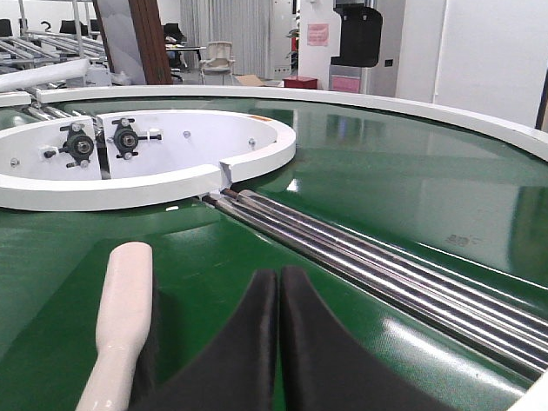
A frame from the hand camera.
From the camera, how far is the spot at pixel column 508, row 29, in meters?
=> 2.975 meters
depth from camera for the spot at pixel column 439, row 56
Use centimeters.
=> 336.6 centimeters
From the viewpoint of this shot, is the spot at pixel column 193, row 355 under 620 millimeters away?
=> yes
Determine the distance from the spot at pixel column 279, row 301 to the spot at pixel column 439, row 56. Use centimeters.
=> 371.5 centimeters
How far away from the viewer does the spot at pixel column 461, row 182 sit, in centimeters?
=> 73.9 centimeters
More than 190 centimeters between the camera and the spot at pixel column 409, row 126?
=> no
